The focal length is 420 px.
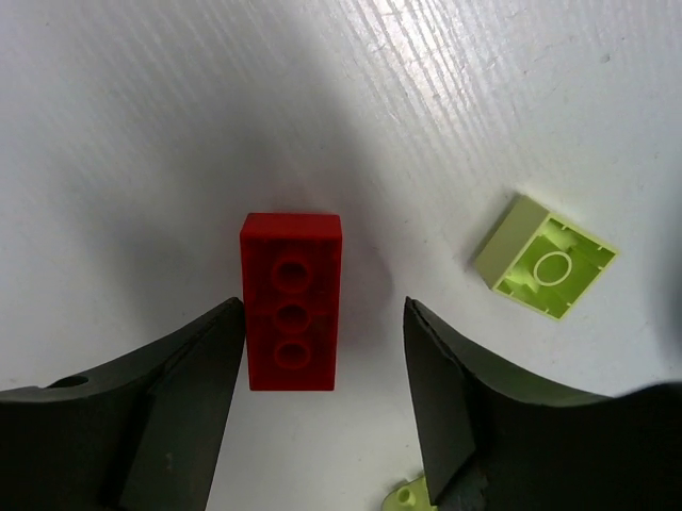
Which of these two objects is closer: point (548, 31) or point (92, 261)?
point (548, 31)

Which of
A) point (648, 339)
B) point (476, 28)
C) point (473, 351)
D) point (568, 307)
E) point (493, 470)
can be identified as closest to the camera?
point (493, 470)

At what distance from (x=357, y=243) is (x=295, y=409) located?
0.09 meters

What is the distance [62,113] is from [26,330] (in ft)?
0.29

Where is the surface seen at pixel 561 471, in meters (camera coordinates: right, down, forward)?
(0.027, 0.025, 0.050)

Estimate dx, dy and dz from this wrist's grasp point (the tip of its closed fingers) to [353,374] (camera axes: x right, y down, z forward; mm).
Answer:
(12, 32, 33)

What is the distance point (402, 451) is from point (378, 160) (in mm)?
146

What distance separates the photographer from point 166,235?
149 millimetres

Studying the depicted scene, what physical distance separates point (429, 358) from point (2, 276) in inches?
6.15

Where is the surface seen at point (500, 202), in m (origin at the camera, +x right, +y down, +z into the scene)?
(0.057, -0.021, 0.150)

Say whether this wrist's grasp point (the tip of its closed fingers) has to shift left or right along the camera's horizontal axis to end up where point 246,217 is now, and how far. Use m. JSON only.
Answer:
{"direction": "left", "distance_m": 0.025}

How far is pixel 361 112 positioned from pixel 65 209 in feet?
0.35

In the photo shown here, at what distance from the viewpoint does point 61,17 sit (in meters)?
0.12

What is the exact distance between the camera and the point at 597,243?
0.13 m

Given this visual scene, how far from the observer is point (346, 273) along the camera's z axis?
160 mm

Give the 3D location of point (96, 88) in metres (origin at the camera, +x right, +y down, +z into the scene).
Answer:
(-0.075, -0.053, 0.126)

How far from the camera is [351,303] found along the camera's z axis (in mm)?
166

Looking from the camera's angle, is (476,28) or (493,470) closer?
(493,470)

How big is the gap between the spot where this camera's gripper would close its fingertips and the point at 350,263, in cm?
2.0

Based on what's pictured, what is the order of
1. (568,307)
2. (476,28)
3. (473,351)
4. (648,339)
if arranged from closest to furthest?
(473,351)
(476,28)
(568,307)
(648,339)

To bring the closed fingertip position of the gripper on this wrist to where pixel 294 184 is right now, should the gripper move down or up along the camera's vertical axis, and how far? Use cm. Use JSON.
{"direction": "up", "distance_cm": 4.3}

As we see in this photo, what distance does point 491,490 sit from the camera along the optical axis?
6.8 centimetres

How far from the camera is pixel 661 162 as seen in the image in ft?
0.48

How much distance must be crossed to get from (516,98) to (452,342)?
0.09 metres

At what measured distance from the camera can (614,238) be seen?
0.521 ft

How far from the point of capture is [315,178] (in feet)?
0.47
